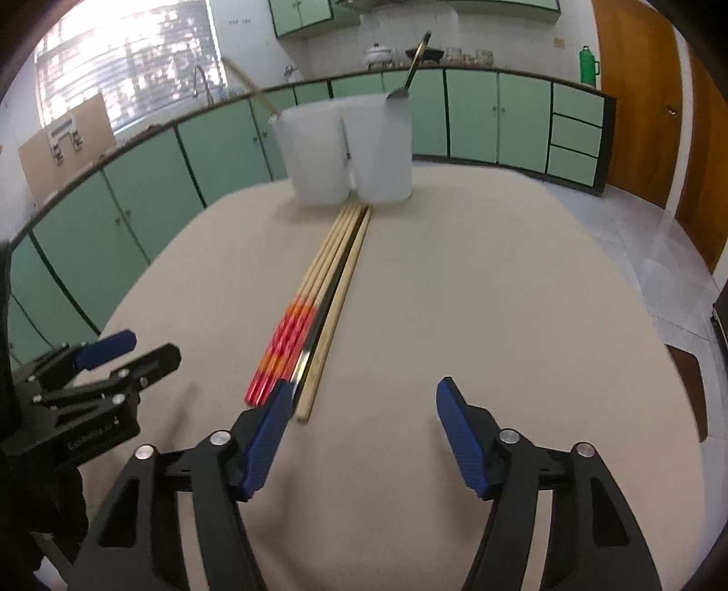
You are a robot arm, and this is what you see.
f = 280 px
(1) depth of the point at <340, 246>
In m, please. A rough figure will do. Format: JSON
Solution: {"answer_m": 0.24}
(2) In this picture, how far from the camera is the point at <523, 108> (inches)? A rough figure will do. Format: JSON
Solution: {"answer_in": 49}
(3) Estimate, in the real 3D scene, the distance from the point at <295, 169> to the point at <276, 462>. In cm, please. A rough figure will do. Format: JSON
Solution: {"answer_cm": 29}
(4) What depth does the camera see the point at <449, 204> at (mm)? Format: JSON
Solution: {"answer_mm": 284}
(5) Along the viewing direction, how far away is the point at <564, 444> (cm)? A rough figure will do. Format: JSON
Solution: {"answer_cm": 10}
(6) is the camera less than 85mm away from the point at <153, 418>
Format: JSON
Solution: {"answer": false}
